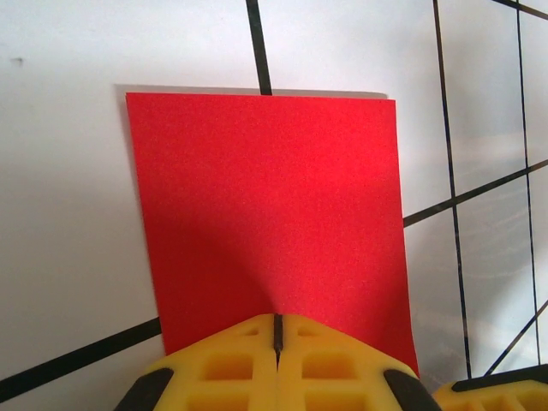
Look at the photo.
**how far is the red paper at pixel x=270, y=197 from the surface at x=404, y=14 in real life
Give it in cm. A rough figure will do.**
9cm.

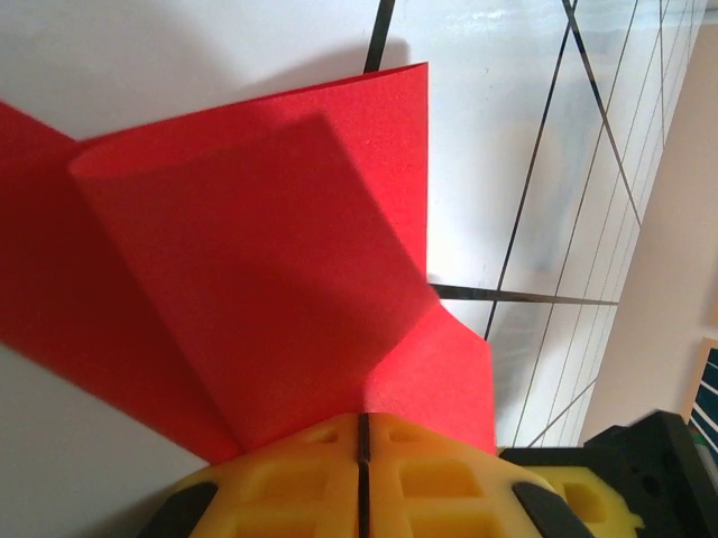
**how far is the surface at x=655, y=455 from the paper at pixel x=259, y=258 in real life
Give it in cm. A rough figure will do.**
15cm.

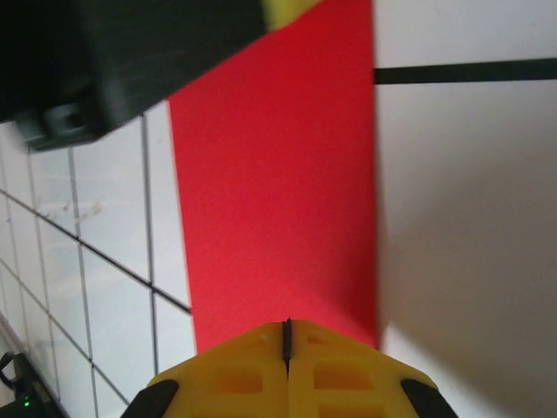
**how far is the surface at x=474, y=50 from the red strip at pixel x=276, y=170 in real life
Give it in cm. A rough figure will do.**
6cm.

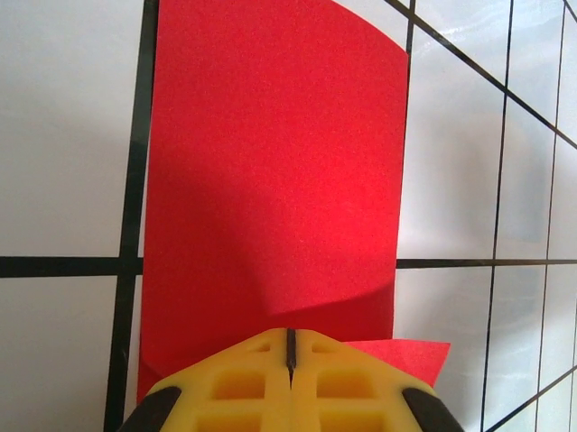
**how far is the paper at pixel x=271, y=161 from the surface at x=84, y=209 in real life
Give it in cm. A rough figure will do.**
5cm.

